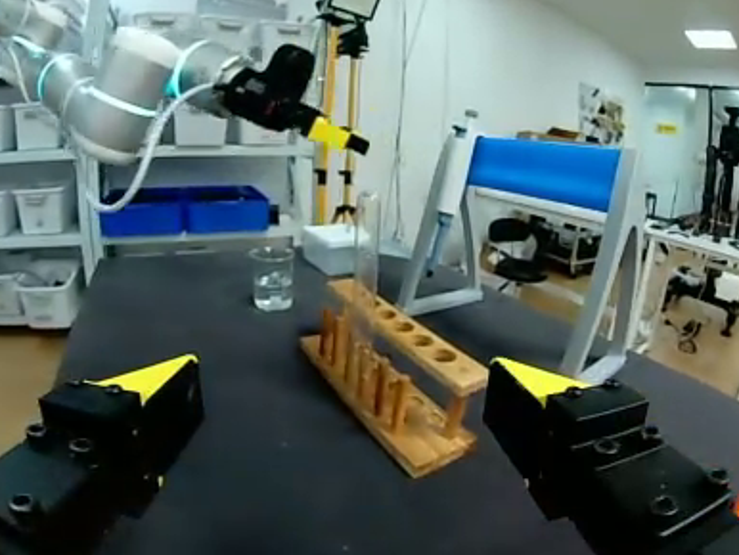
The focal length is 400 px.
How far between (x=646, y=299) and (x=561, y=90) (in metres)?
2.316

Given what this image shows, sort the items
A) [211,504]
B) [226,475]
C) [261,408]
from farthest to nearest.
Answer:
[261,408] → [226,475] → [211,504]

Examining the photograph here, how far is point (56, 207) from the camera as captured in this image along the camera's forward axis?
148.8 centimetres

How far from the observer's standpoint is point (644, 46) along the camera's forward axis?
3.718 metres

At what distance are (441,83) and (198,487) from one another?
316.5 cm

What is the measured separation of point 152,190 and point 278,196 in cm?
81.4

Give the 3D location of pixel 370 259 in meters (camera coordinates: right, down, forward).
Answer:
(0.001, -0.015, 0.337)

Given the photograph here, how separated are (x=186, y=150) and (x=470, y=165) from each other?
61.73 inches

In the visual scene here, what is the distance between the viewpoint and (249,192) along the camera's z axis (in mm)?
2204

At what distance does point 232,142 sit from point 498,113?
2428 millimetres

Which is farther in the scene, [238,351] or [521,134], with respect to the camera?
[521,134]

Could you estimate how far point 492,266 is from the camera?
249.6 cm

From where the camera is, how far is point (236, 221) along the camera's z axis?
1.864 meters

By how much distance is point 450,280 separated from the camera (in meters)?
0.764

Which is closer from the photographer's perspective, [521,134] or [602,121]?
[521,134]

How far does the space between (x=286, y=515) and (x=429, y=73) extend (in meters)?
3.107

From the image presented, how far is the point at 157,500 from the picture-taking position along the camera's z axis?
0.242 metres

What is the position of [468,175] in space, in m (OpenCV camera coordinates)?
(0.134, -0.135, 0.521)

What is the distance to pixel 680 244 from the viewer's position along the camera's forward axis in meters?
1.348

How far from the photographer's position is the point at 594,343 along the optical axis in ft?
1.705

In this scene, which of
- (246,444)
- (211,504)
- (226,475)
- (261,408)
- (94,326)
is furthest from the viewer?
(94,326)

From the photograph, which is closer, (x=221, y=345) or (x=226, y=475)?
(x=226, y=475)

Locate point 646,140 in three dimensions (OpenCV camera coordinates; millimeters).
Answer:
(4232, -1878, 4805)
